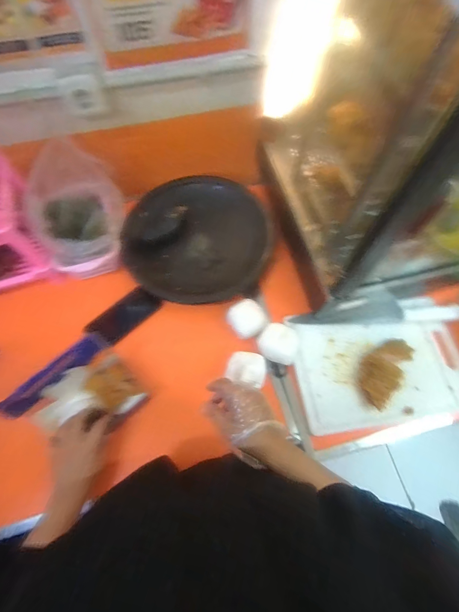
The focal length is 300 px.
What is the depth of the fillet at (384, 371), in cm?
60.3
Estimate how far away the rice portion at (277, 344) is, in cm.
61.0
